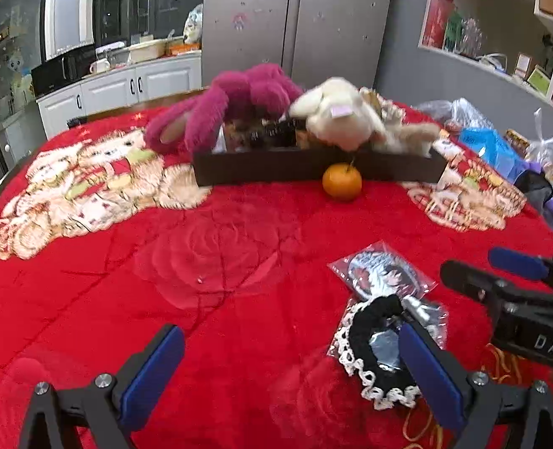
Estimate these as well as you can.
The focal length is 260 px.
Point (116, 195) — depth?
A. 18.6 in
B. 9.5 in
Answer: B
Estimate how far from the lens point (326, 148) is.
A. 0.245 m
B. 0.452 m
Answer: A
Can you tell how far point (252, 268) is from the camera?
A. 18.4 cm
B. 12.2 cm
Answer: A
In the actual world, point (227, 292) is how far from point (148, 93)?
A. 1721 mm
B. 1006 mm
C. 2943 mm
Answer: A
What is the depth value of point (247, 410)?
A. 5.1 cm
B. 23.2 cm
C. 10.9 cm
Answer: C
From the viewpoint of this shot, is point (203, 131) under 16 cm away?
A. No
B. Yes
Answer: A
